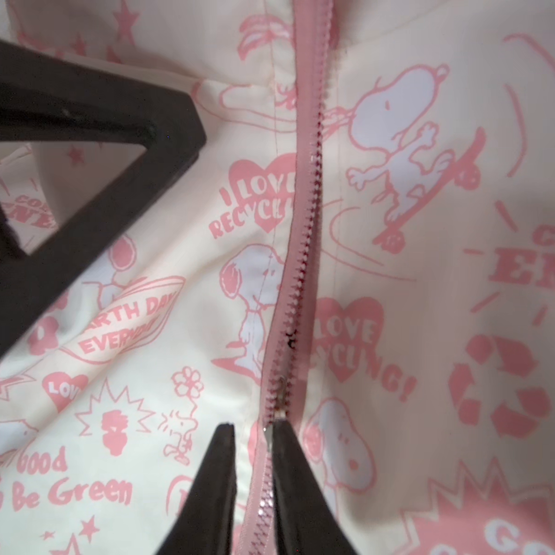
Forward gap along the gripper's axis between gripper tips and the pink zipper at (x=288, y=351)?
Looks like 0.026 m.

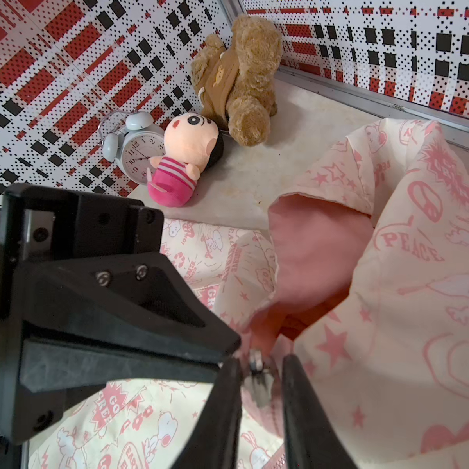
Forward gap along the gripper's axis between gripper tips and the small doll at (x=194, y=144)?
Looks like 0.413 m.

